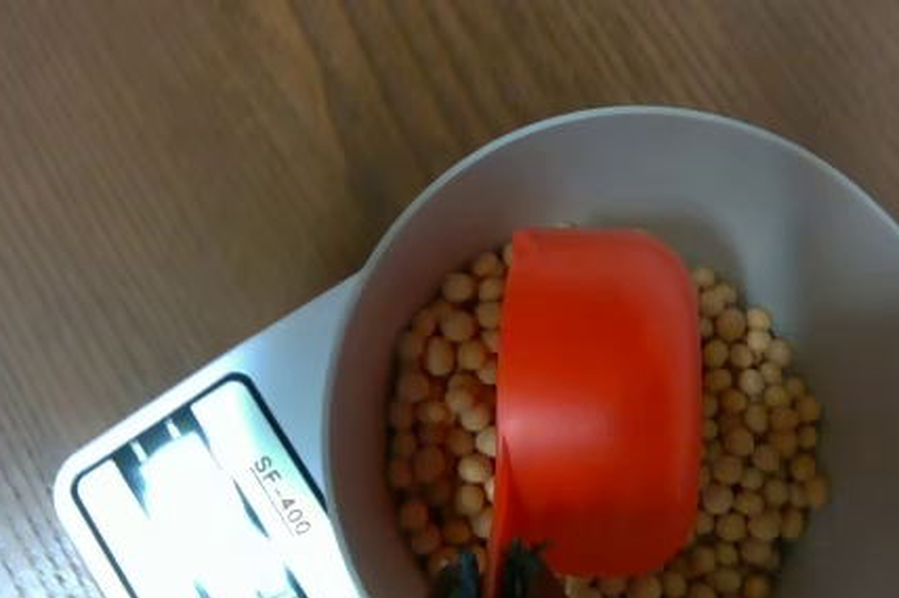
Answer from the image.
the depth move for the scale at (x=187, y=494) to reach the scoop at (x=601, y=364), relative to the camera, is closer
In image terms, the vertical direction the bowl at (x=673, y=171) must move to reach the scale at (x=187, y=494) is down.
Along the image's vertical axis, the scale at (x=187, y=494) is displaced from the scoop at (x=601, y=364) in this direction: down.
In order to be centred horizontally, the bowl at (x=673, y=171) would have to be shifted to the left.
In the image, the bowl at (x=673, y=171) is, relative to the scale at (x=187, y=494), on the right.
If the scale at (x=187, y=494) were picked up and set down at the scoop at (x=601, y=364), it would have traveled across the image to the right.
